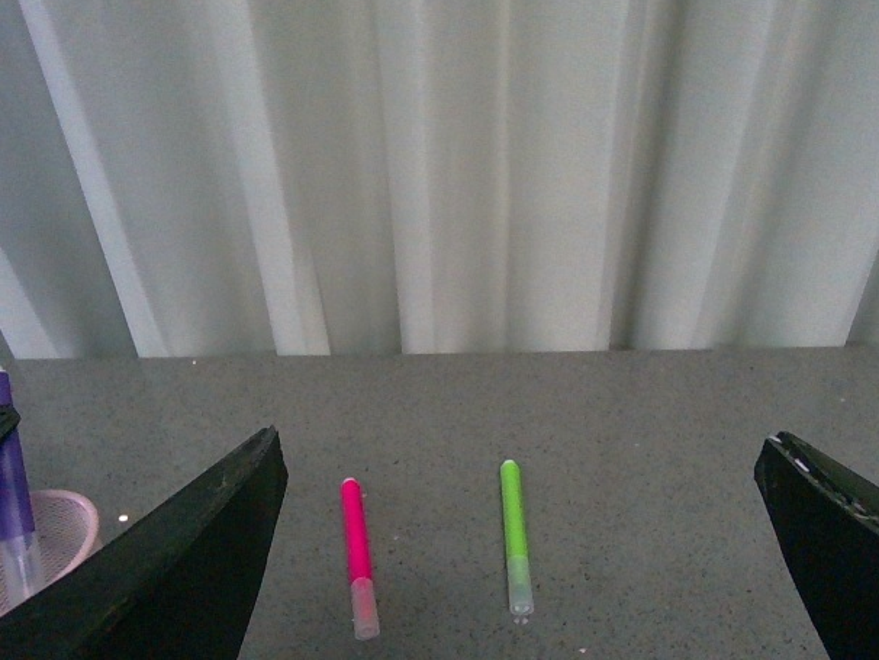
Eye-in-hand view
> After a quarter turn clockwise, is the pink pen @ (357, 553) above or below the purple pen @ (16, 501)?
Below.
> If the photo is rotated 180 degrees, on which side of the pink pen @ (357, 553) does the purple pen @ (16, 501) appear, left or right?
Right.
